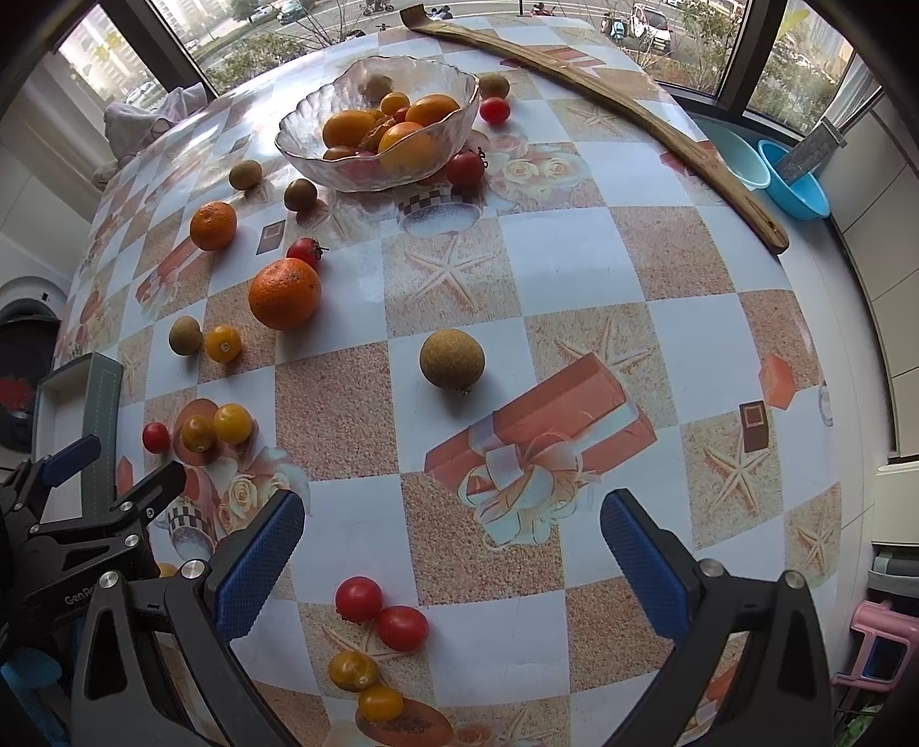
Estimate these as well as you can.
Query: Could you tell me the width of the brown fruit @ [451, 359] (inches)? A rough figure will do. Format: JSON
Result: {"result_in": 1}
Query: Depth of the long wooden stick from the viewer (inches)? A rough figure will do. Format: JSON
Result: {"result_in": 6}
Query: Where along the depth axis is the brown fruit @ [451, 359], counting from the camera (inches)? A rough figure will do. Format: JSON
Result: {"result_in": 6}
